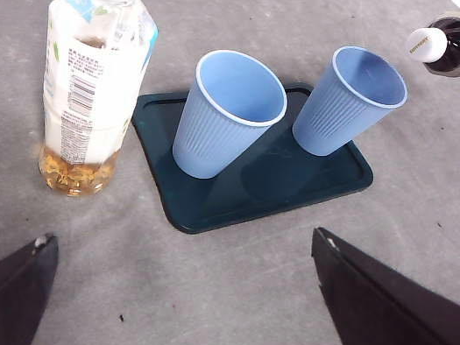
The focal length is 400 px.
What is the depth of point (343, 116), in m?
0.406
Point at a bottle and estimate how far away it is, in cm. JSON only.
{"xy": [102, 32], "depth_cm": 22.2}
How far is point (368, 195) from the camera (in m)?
0.462
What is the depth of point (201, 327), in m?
0.318
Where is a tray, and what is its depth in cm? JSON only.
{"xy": [276, 177], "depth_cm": 42.6}
